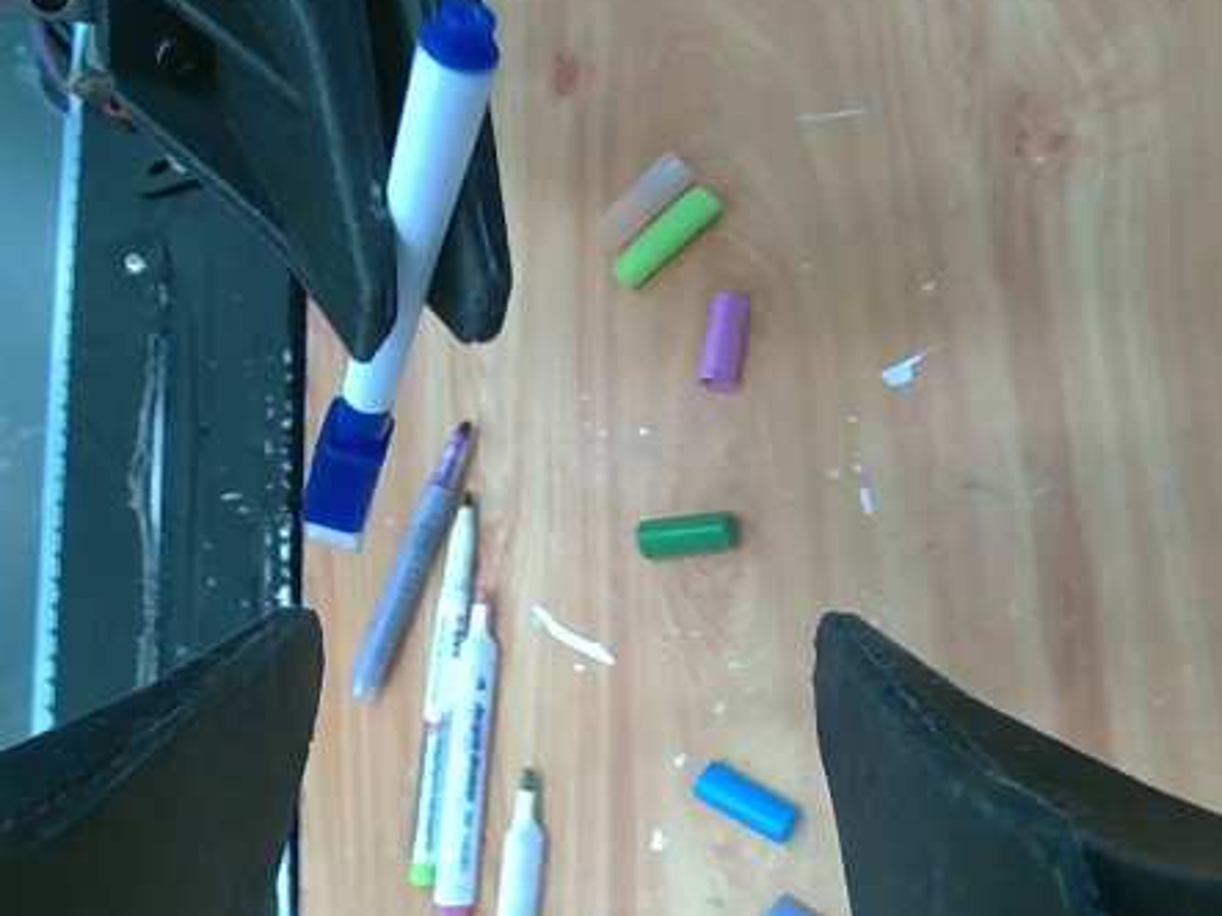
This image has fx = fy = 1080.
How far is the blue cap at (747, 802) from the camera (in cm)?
31.9
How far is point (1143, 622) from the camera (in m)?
0.300
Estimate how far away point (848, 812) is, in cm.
13.0
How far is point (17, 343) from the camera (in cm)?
48.5
